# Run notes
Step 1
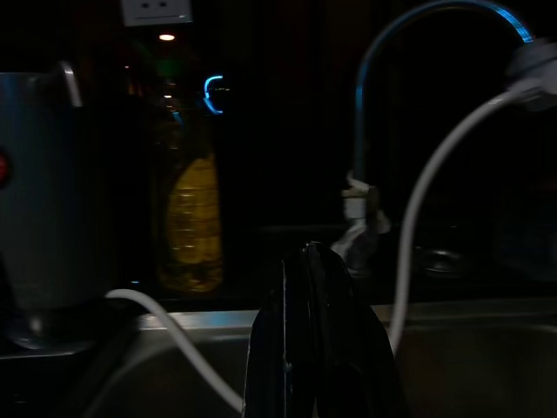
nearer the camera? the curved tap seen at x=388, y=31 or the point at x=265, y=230 curved tap seen at x=388, y=31
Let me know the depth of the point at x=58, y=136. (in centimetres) 34.0
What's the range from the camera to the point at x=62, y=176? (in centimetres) 34.7
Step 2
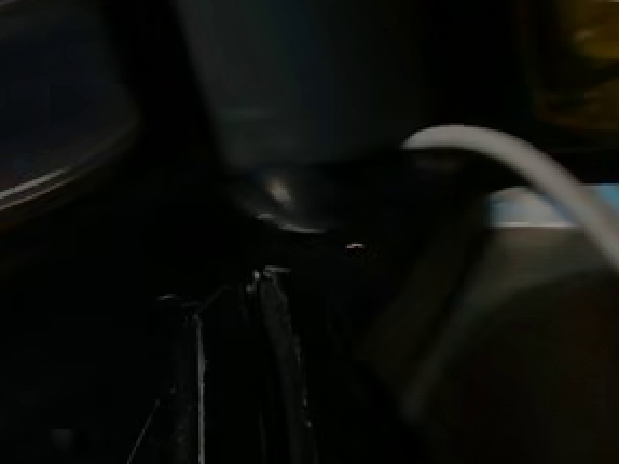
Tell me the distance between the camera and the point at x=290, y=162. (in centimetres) 40.3
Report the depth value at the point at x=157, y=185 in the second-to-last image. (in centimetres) 40.8
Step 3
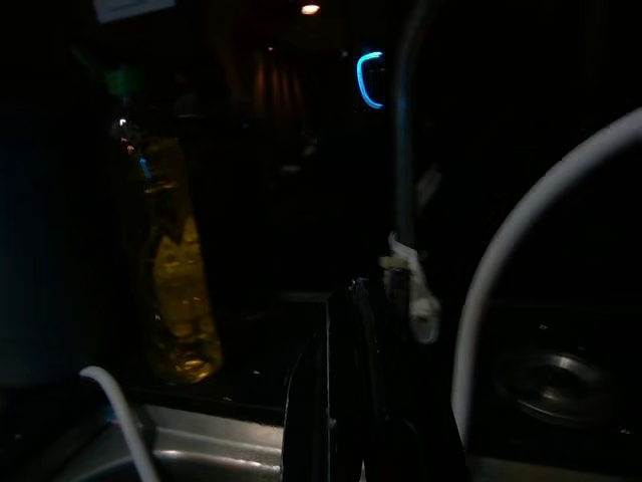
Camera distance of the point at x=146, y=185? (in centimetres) 31.7
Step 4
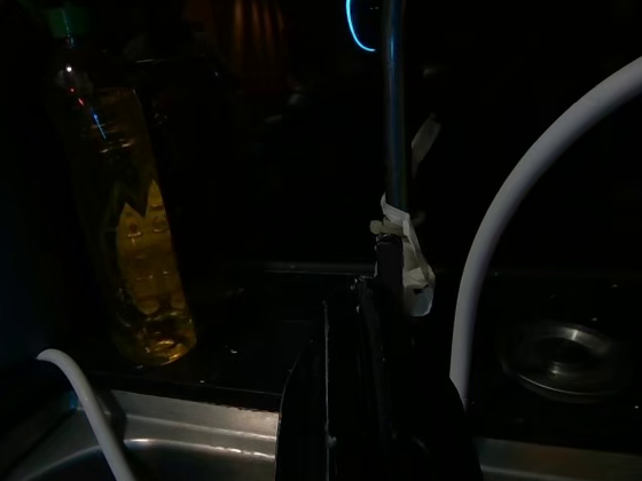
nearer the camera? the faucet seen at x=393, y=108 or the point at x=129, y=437 faucet seen at x=393, y=108
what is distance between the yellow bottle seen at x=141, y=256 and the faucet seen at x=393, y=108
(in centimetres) 21.1
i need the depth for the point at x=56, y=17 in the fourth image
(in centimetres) 28.5
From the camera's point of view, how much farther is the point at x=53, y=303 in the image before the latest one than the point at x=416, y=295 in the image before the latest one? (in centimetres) 10.5
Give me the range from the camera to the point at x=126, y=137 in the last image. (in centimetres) 30.8
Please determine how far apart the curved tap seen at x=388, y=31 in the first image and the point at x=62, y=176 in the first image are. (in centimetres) 35.1
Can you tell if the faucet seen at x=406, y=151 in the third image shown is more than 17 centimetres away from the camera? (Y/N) Y
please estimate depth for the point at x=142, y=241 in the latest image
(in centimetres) 33.7
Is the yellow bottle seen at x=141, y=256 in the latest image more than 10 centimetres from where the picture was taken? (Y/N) Y
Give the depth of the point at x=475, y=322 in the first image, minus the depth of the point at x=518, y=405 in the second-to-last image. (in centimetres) 10.2
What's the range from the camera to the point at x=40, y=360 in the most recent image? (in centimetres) 37.2
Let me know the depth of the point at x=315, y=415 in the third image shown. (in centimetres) 6.9
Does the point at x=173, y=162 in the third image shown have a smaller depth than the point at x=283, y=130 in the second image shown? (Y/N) Y
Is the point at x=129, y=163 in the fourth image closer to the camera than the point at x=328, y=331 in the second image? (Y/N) N
